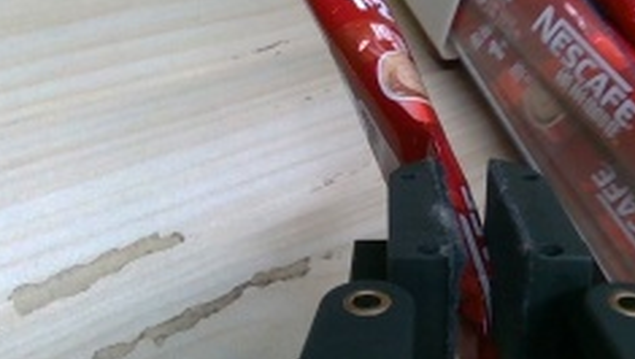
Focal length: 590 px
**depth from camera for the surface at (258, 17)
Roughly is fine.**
about 9 in

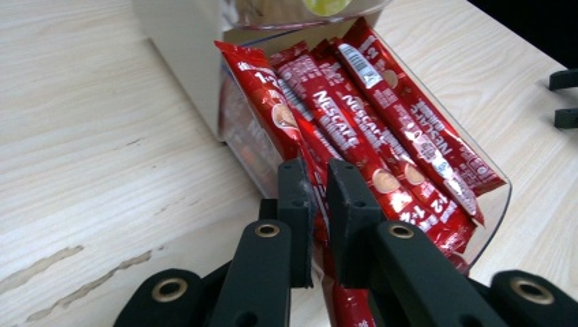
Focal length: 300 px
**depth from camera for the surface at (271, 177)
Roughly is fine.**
about 7 in

